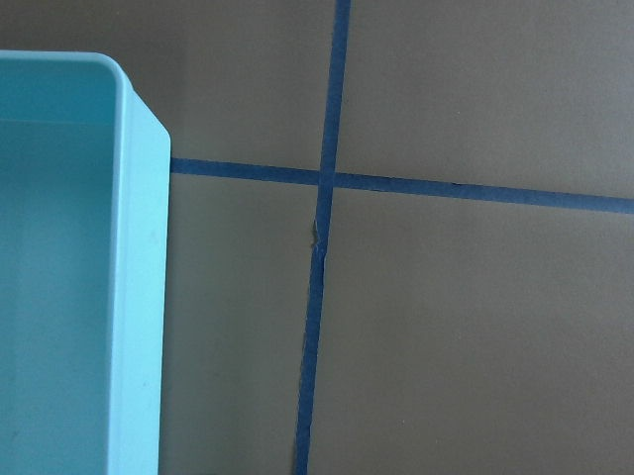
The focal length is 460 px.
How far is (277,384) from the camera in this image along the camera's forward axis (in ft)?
1.03

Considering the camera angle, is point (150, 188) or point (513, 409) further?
point (513, 409)

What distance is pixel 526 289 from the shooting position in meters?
0.32

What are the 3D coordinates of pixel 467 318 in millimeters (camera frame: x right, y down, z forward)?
(103, 57, 316)

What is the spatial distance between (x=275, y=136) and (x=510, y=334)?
212mm

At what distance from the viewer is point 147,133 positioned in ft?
0.80

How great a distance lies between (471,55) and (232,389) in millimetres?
281

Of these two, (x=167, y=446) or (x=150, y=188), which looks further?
(x=167, y=446)

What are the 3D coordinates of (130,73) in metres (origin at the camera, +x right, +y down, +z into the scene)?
(-0.127, -0.110, 0.309)

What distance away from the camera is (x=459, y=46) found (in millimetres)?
314

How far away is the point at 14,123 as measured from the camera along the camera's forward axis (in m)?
0.30

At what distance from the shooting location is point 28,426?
0.31 m

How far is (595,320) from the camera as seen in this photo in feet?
1.04

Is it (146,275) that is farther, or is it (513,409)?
(513,409)

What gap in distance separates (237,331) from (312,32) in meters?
0.21

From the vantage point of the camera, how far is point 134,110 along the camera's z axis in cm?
21.9

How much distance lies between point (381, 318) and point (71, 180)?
0.752 ft

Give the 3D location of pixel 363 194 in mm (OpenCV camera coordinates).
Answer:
(31, -29, 314)

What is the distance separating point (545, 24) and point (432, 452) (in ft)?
1.01

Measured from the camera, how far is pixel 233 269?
12.28 inches

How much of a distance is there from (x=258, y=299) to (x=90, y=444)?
150 millimetres
